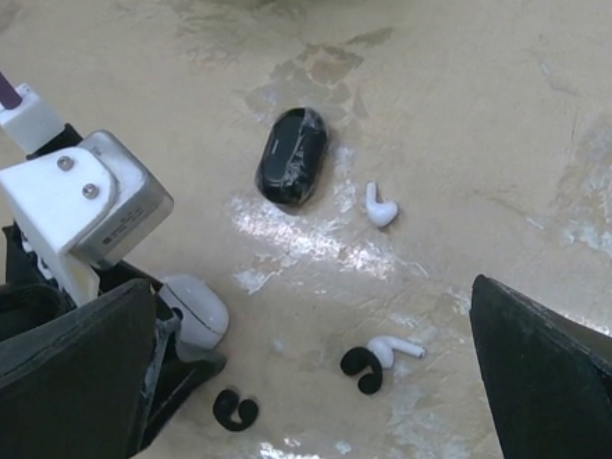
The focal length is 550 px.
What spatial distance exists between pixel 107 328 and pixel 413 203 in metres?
0.247

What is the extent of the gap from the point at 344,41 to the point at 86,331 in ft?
1.088

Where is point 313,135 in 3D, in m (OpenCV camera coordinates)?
(0.005, -0.060, 0.349)

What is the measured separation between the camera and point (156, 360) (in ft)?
0.856

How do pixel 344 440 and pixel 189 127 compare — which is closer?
pixel 344 440

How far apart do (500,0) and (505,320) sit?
0.994ft

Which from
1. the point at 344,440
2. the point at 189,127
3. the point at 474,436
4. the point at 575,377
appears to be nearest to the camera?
the point at 575,377

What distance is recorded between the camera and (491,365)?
129 mm

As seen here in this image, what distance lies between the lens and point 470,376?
0.963 feet

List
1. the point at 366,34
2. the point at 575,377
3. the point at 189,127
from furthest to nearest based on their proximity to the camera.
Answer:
the point at 189,127
the point at 366,34
the point at 575,377

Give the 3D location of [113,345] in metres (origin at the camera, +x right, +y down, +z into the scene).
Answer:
(-0.041, 0.025, 0.118)

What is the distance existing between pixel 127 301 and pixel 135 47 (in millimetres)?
393

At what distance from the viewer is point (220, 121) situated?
0.408m

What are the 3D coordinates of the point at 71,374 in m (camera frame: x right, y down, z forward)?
(-0.042, 0.026, 0.099)

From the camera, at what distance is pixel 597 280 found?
11.22 inches

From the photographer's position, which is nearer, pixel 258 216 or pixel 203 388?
pixel 203 388

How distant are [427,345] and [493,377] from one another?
0.600 feet

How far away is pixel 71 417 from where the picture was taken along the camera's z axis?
0.099 meters

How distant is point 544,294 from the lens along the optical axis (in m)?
0.293

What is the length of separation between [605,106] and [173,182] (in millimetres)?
290

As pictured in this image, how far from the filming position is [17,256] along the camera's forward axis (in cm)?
25.8

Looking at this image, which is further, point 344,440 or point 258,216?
point 258,216

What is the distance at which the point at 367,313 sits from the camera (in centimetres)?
32.4
